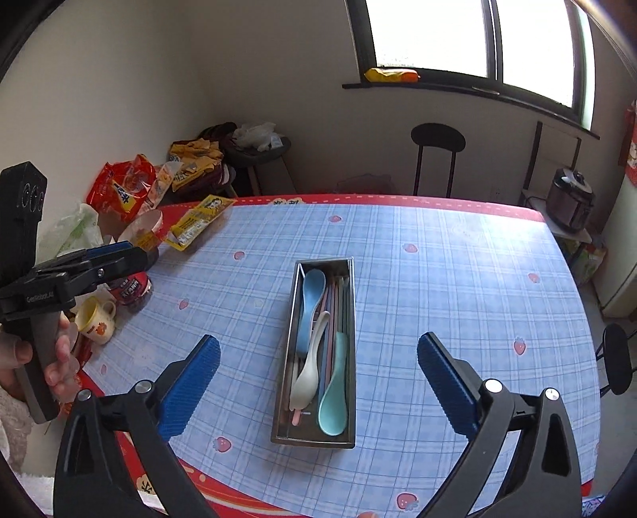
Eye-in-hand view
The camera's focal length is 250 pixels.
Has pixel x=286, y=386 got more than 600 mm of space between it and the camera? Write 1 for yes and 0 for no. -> 0
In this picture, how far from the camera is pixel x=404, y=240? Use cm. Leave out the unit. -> 46.2
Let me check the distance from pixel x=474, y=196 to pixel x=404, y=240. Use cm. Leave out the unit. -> 108.0
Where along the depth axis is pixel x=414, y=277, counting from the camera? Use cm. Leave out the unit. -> 40.1
